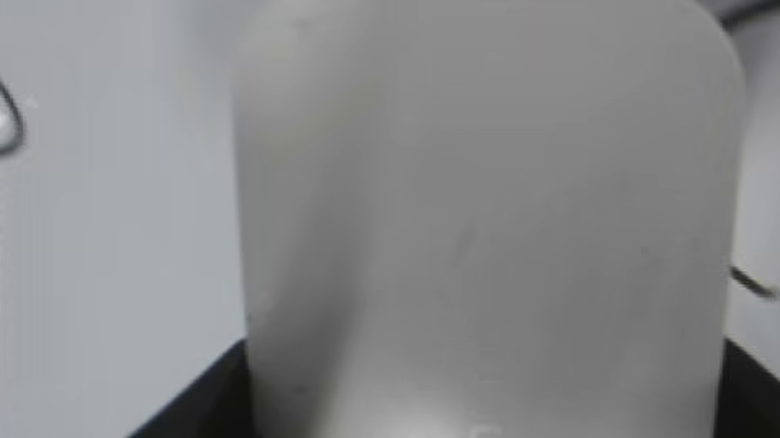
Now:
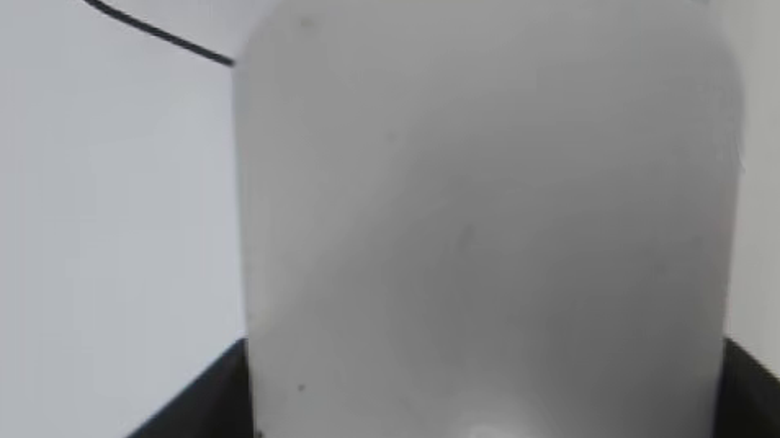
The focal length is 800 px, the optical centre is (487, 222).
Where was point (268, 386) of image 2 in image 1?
moved
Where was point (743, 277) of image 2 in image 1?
out of view
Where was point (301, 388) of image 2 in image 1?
moved
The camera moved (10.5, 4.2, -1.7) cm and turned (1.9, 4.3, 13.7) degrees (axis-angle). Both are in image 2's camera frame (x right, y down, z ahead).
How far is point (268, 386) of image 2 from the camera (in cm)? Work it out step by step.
In image 1: it moved, so can't triangulate
Depth ≈ 10.5 cm
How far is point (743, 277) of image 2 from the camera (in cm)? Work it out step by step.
In image 1: out of view, so can't triangulate
Depth ≈ 25.9 cm
